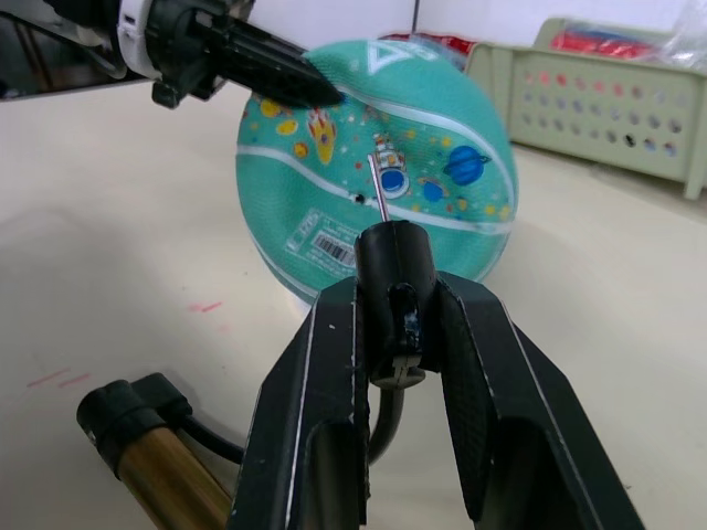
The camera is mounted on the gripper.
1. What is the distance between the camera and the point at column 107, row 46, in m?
0.236 m
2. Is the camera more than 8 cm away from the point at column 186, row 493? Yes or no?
yes
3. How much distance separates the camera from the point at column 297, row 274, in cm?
23.8 cm
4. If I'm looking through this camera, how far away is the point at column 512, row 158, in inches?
8.8 in
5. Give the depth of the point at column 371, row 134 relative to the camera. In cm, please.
23.1 cm
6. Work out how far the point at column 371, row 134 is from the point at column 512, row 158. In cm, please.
7.4 cm
